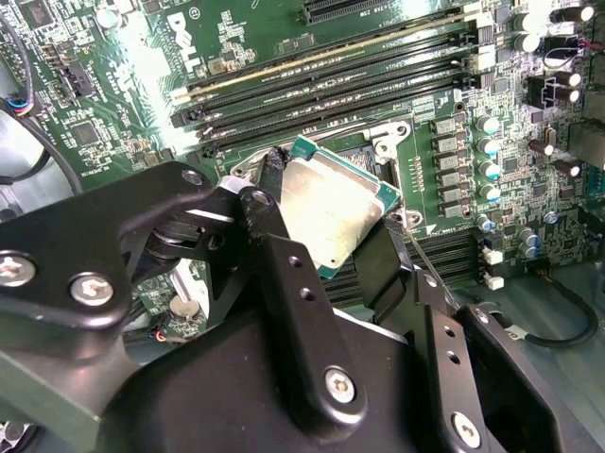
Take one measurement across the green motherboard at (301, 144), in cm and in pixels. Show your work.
Physical span ≈ 28.6 cm
Edges: (56, 144), (567, 144)
Span in the image = 567 - 56 = 511 px
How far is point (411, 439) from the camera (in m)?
0.070
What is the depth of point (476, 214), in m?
0.228
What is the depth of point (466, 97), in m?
0.196
